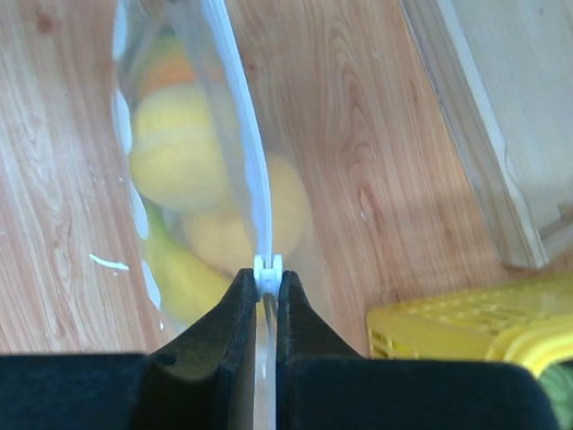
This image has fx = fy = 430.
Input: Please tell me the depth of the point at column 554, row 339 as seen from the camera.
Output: In camera coordinates, the point at column 554, row 339 has a depth of 7.5 inches.
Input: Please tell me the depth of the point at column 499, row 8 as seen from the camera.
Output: In camera coordinates, the point at column 499, row 8 has a depth of 18.4 inches.
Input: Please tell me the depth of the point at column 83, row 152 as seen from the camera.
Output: In camera coordinates, the point at column 83, row 152 has a depth of 14.3 inches.
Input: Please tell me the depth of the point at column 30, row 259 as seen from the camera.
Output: In camera coordinates, the point at column 30, row 259 has a depth of 13.8 inches.
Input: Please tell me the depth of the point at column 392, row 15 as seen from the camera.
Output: In camera coordinates, the point at column 392, row 15 has a depth of 17.3 inches.
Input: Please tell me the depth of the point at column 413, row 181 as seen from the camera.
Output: In camera coordinates, the point at column 413, row 181 has a depth of 17.4 inches.
